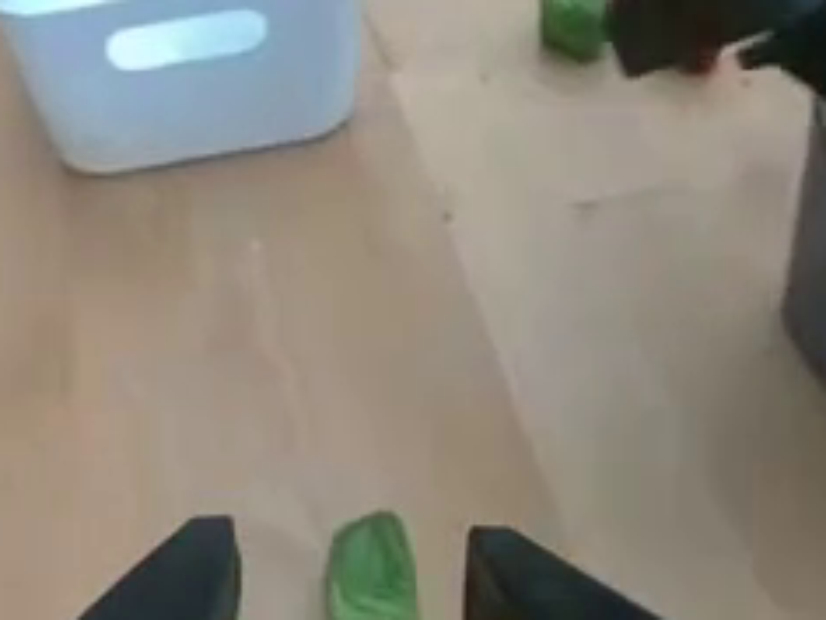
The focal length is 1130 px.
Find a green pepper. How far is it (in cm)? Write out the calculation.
Position in the image: (369, 558)
Edges: (325, 593), (413, 585)
Apparent size = sqrt((413 - 325)**2 + (593 - 585)**2) = 88 px
Real size ~ 2.3 cm
Distance = focal length * real size / apparent size = 1130 * 2.3 / 88 = 29.5 cm
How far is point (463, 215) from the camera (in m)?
0.421
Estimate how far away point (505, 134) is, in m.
0.448
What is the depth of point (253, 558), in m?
0.339
